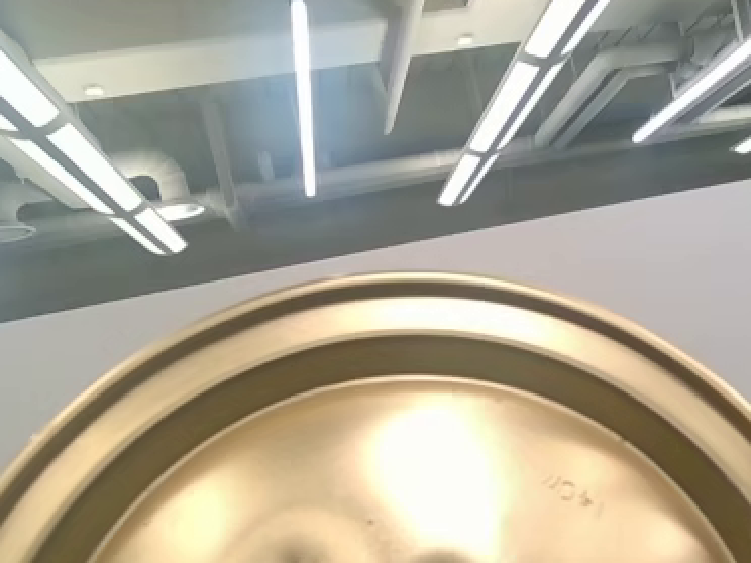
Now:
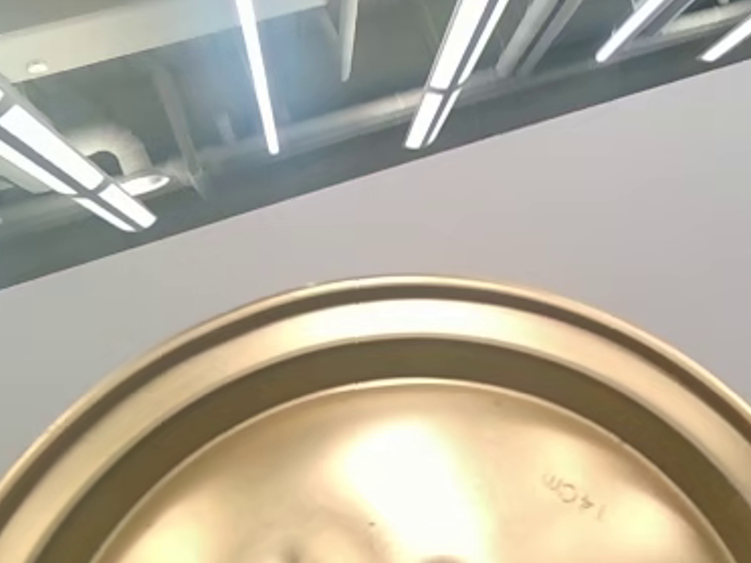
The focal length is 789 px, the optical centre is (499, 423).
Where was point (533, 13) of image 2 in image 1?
[577, 90]
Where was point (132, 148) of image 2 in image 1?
[173, 175]
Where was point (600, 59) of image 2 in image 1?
[636, 140]
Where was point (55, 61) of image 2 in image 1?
[111, 86]
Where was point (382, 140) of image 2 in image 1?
[417, 194]
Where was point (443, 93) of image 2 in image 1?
[481, 156]
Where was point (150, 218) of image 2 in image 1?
[181, 244]
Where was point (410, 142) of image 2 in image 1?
[444, 199]
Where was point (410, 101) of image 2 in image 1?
[448, 161]
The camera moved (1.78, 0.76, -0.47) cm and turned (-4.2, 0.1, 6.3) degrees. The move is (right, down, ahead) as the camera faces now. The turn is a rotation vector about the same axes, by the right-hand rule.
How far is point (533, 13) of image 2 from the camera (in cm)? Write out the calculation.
Same point in image 1: (577, 90)
Lens distortion: small
With the camera's turn undone = (577, 90) rotated by (4.2, -0.1, -6.3) degrees = (537, 13)
Disparity in x = 537 − 533 = 4 px, too small to triangulate
Depth ≈ 360.8 cm
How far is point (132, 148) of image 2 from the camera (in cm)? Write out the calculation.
Same point in image 1: (173, 175)
Lens distortion: small
With the camera's turn undone = (173, 175) rotated by (4.2, -0.1, -6.3) degrees = (134, 149)
Disparity in x = 134 − 132 = 2 px, too small to triangulate
Depth ≈ 358.0 cm
